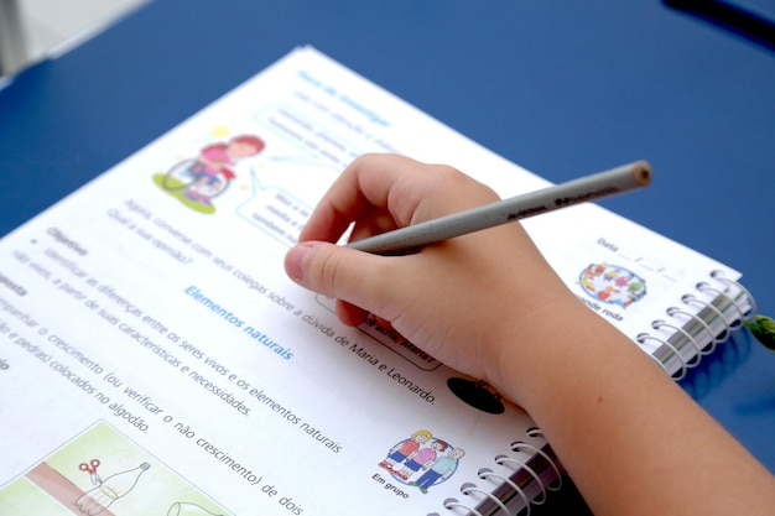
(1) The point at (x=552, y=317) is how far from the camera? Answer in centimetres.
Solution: 62.5 cm
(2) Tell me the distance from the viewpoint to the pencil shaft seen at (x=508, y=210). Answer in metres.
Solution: 0.592 m
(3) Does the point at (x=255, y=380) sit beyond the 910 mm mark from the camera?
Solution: nope
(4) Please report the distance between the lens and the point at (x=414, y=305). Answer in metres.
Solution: 0.643 m
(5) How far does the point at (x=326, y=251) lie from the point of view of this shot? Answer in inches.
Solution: 26.3 in
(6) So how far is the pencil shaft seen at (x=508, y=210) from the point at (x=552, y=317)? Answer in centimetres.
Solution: 5.7 cm
